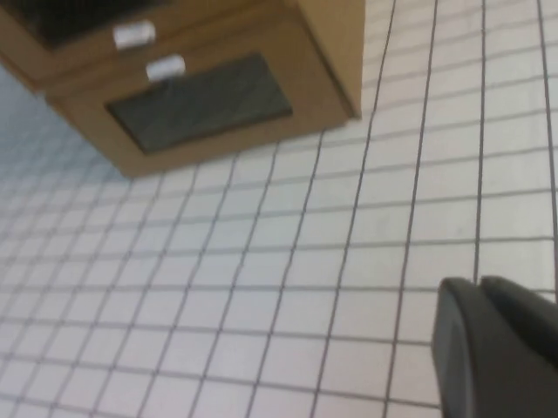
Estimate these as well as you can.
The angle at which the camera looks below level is 42°.
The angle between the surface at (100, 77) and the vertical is 6°.
